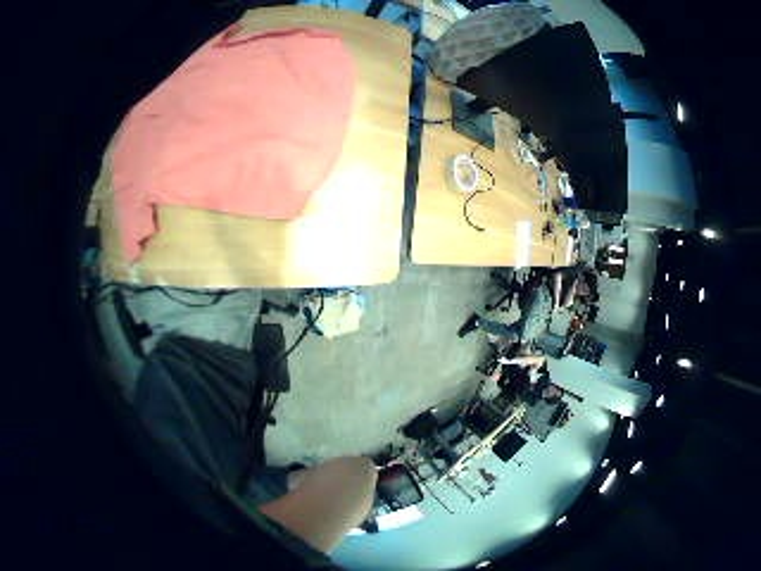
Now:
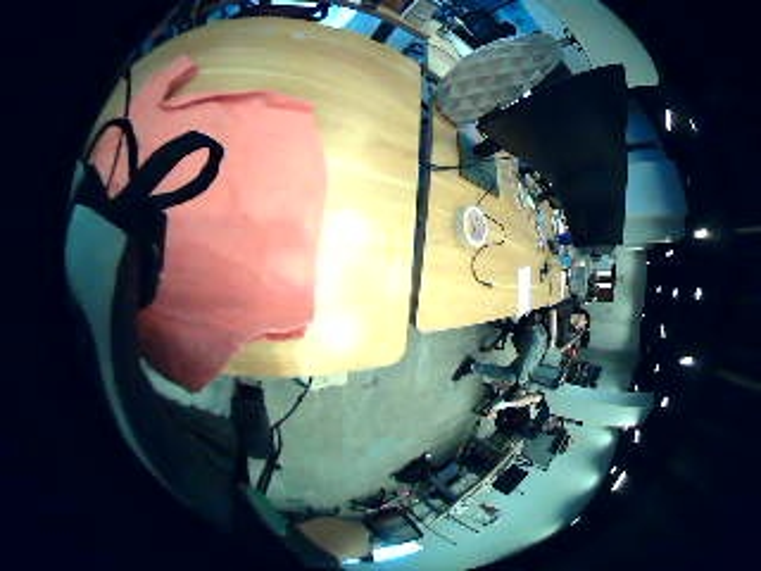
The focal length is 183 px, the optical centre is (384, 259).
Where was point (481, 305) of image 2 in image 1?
[474, 248]
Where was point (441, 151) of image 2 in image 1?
[433, 107]
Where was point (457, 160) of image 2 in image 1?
[450, 114]
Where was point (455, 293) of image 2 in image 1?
[447, 232]
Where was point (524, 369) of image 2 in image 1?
[526, 329]
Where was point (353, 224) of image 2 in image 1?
[352, 166]
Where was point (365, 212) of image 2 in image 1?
[361, 157]
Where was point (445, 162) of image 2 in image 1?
[438, 117]
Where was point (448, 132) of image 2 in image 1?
[441, 90]
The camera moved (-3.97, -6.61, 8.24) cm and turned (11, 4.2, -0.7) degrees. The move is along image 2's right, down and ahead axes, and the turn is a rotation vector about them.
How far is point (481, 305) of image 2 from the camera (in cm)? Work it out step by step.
In image 1: (474, 248)
Lens distortion: too large to triangulate
Depth ≈ 52.9 cm
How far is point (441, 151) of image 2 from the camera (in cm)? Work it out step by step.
In image 1: (433, 107)
Lens distortion: too large to triangulate
Depth ≈ 44.9 cm
